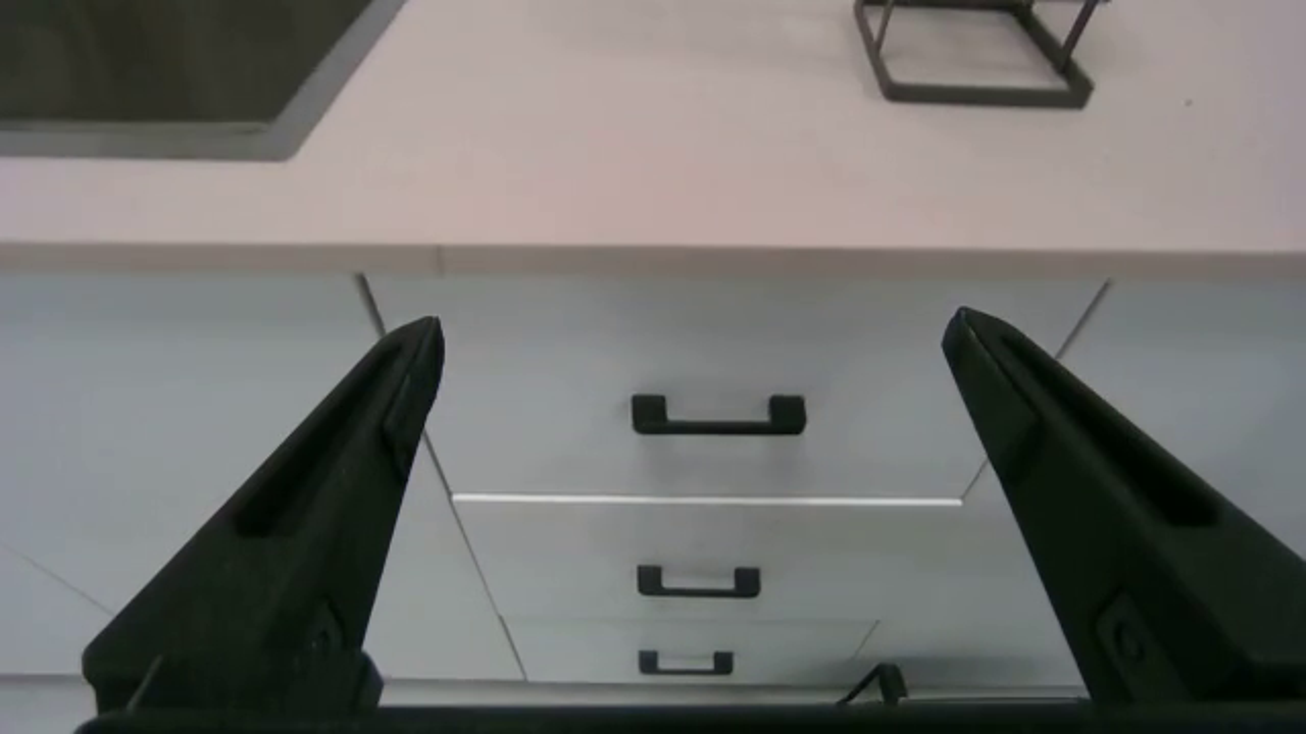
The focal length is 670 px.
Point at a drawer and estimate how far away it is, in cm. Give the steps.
Location: (756, 653)
Edge pixels: (519, 652), (855, 654)
Size in the image = √((855 - 519)² + (654 - 652)²) = 336 px
Real size ≈ 34.3 cm
Depth = focal length · real size / size in the image = 670 · 34.3 / 336 = 68.4 cm
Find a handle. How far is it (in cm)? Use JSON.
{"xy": [786, 406], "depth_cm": 36.2}
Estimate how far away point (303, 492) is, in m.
0.086
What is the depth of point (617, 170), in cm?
30.3
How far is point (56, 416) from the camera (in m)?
0.392
